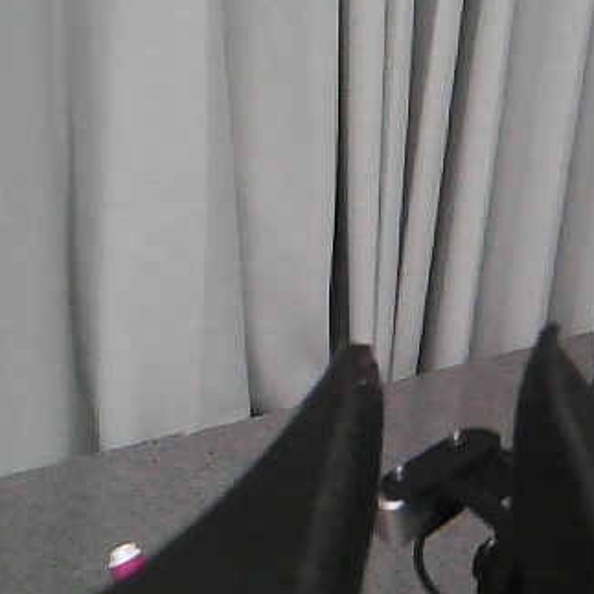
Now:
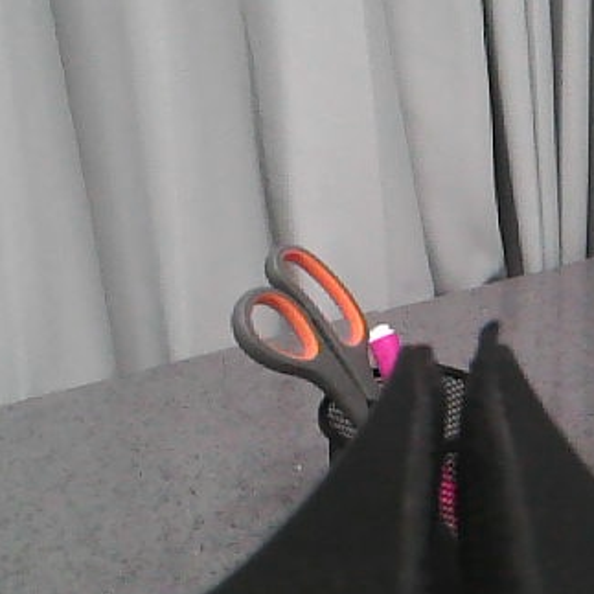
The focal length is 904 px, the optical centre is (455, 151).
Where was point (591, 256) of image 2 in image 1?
[421, 371]
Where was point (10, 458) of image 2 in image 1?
out of view
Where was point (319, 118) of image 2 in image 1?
[142, 223]
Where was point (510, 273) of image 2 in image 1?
hidden
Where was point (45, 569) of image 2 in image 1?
out of view
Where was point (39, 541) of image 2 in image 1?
out of view
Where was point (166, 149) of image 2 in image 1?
out of view
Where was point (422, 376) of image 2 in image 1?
on the gripper
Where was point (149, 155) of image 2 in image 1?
out of view
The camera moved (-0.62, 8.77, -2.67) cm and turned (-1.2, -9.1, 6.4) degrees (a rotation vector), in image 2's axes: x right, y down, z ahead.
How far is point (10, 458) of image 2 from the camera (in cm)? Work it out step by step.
In image 1: out of view, so can't triangulate
Estimated depth ≈ 58.6 cm
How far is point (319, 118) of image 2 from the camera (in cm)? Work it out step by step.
In image 1: (142, 223)
Lens distortion: small
Corrected for the turn = (142, 223) rotated by (1.2, 9.1, -6.4) degrees = (304, 227)
Disparity in y = 227 − 118 = 109 px
Pixels from centre = 227 − 151 = 76 px
Depth = (focal length × move down − pixels from centre × move ahead) / disparity = (904 × 8.77 − 76 × (-2.67)) / 109 = (7928.08 − (-202.92)) / 109 = 8131 / 109 = 74.6 cm
